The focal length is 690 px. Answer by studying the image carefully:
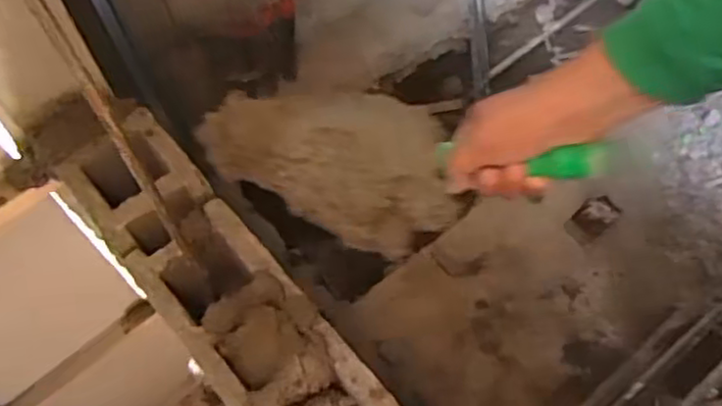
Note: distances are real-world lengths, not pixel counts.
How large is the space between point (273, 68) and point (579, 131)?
6.220 feet

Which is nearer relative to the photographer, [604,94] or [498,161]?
[604,94]

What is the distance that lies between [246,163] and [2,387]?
1013mm

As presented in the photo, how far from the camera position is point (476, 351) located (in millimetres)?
2113

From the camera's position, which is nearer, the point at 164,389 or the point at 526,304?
the point at 164,389

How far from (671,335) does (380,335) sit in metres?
0.86

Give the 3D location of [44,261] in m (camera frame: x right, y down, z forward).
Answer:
(-0.625, 0.115, 1.363)

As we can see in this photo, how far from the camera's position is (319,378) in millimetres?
753

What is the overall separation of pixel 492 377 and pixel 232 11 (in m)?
1.35

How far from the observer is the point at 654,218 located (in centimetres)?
225.8

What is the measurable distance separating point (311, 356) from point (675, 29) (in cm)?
50.4

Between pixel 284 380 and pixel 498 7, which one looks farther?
pixel 498 7

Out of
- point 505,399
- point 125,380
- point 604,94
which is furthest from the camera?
point 505,399

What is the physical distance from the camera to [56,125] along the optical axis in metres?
0.89

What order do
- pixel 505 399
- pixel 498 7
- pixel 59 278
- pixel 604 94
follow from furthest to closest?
pixel 498 7, pixel 505 399, pixel 59 278, pixel 604 94

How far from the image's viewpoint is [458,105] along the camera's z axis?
279.3 cm

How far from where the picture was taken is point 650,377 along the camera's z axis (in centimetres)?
124.4

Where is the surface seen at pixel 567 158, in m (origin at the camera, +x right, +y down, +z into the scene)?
(0.147, -0.032, 0.492)

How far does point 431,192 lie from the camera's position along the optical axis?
550 mm

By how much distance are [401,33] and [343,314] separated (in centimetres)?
111.3

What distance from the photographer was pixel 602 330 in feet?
6.98

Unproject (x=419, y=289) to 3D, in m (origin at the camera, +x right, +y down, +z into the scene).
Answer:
(0.185, 0.275, 2.189)

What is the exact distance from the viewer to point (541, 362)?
6.945 ft
